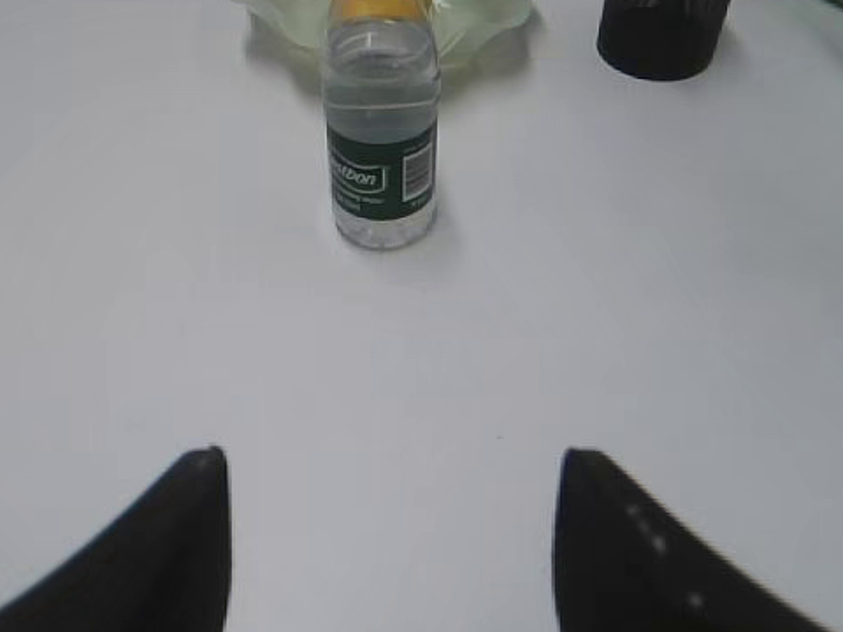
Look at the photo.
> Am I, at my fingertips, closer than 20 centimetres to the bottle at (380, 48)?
no
